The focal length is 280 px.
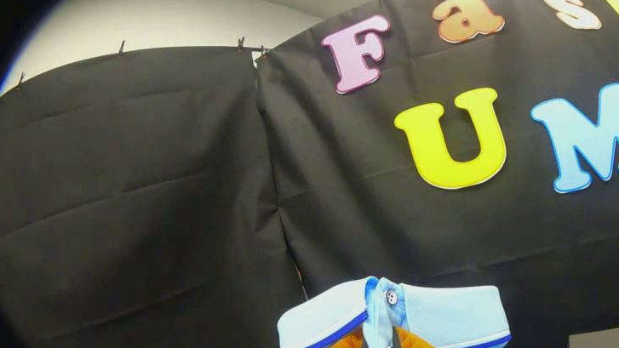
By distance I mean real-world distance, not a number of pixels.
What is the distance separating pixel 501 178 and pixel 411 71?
488 millimetres

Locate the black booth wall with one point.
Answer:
(175, 219)

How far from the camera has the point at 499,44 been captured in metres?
0.634

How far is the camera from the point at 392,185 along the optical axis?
82.6cm

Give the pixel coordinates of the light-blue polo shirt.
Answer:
(431,320)

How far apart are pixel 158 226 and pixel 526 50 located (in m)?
1.227

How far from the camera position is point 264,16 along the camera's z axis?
1.777m

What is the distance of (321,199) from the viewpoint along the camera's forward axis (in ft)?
3.009

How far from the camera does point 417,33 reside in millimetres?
804

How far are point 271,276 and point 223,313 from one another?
215 mm

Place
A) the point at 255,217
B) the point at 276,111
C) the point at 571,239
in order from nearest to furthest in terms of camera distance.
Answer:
the point at 571,239
the point at 255,217
the point at 276,111

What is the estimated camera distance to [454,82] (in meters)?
0.735

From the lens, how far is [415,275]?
2.531 ft

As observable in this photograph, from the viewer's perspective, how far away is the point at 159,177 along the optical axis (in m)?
0.768

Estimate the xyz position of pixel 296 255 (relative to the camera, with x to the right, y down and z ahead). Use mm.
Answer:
(-53, 314, 917)

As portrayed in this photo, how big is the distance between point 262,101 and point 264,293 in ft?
2.658

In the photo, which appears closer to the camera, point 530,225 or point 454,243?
point 530,225

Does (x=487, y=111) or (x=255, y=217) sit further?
(x=255, y=217)

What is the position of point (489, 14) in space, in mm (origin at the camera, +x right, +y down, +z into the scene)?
(520, -653, 642)
